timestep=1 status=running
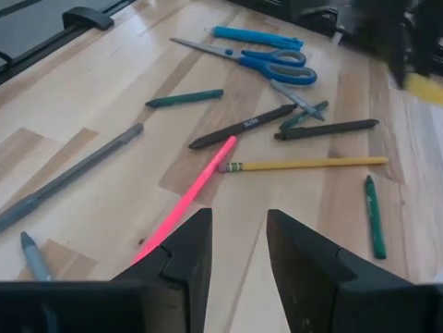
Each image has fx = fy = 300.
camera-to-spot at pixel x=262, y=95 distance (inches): 14.0
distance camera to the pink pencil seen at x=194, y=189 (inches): 9.6
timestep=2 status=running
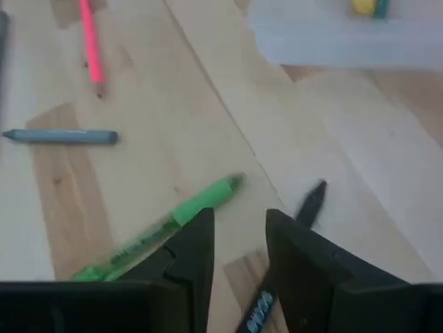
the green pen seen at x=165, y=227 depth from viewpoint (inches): 6.5
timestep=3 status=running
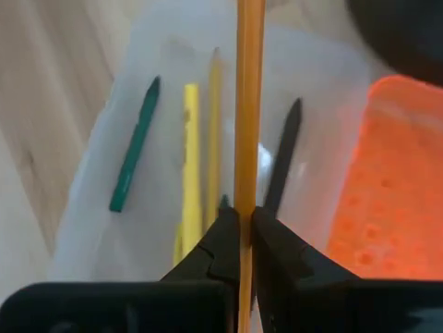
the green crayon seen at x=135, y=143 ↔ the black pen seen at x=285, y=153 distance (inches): 3.7
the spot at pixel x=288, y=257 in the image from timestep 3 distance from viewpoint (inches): 2.7
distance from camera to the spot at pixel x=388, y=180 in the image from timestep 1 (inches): 12.0
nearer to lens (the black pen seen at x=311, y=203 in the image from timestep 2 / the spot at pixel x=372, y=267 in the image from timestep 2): spot at pixel x=372, y=267 in the image from timestep 2
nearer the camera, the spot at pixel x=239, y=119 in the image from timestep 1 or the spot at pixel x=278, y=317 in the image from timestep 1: spot at pixel x=278, y=317 in the image from timestep 1
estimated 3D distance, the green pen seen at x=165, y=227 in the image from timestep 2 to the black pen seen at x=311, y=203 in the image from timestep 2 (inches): 3.1
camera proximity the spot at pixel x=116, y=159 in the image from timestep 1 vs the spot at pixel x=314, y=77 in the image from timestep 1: spot at pixel x=116, y=159 in the image from timestep 1
